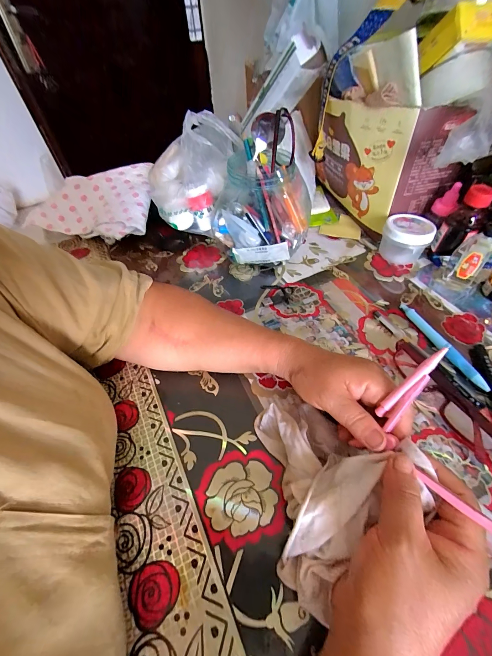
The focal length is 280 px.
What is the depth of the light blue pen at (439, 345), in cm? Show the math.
Opposite edges: (401, 304), (488, 391)
Real size across the view ≈ 14.4 cm
Size in the image = √((488 - 401)² + (391 - 304)²) = 123 px
Depth = focal length × real size / size in the image = 280 × 14.4 / 123 = 32.8 cm
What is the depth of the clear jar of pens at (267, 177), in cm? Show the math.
Opposite edges: (284, 108), (251, 264)
Real size across the view ≈ 23.0 cm
Size in the image = √((284 - 251)² + (264 - 108)²) = 159 px
Depth = focal length × real size / size in the image = 280 × 23.0 / 159 = 40.5 cm
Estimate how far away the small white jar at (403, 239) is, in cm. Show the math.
Opposite edges: (381, 239), (433, 239)
Real size across the view ≈ 7.9 cm
Size in the image = 433 - 381 = 52 px
Depth = focal length × real size / size in the image = 280 × 7.9 / 52 = 42.5 cm
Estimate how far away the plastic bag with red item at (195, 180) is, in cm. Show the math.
Opposite edges: (211, 112), (172, 227)
Real size across the view ≈ 18.9 cm
Size in the image = √((211 - 172)² + (227 - 112)²) = 121 px
Depth = focal length × real size / size in the image = 280 × 18.9 / 121 = 43.7 cm
